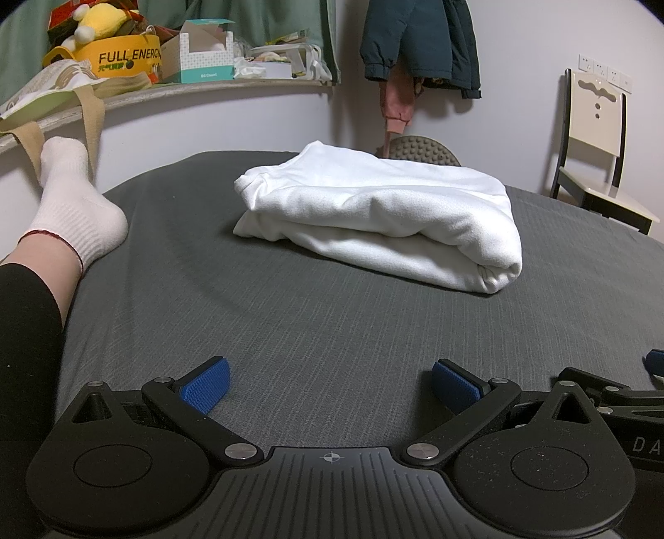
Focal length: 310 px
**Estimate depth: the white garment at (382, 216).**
22.3 cm

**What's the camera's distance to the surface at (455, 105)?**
129.7 cm

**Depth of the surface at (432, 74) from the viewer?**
92.0 cm

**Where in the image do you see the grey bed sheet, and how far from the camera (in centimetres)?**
(290, 314), 20.5 cm

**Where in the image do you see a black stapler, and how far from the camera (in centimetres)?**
I can't spot any black stapler.

